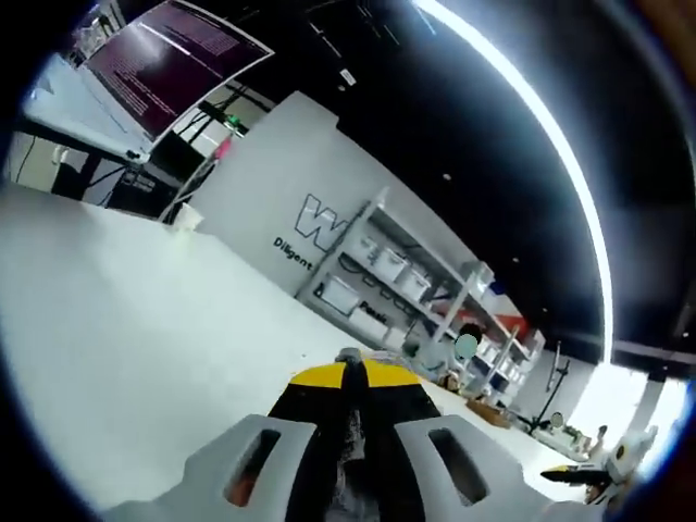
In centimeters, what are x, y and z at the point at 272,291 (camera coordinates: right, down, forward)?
(-29.6, 11.6, 81.7)

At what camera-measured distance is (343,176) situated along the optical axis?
2.770 meters

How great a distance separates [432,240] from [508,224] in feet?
3.687

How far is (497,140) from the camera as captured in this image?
160.8 cm

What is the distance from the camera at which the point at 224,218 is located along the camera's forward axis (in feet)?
7.529

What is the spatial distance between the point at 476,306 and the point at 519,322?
2114 millimetres

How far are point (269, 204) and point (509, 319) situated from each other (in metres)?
4.614

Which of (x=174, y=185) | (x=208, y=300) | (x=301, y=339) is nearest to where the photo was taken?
(x=208, y=300)

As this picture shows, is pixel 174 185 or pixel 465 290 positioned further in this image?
pixel 465 290

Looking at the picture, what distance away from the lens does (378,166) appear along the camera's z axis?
2.906 m

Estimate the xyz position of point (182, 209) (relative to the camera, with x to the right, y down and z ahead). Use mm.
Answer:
(-433, -131, 460)

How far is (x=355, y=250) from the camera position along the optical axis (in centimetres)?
237.3

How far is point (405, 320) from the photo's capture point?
307.9cm

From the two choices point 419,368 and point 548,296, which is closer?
point 419,368

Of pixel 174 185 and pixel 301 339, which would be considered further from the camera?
pixel 174 185

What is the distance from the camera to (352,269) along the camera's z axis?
2836 millimetres

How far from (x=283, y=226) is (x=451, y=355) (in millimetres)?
2201

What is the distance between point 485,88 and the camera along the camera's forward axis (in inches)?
48.27

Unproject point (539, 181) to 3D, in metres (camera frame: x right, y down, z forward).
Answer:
(1.837, -0.778, 1.596)

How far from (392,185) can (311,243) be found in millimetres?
1319

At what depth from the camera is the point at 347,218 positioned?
2811 mm

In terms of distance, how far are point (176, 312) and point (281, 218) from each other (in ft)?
8.124

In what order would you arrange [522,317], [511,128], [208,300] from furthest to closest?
[522,317] > [511,128] > [208,300]
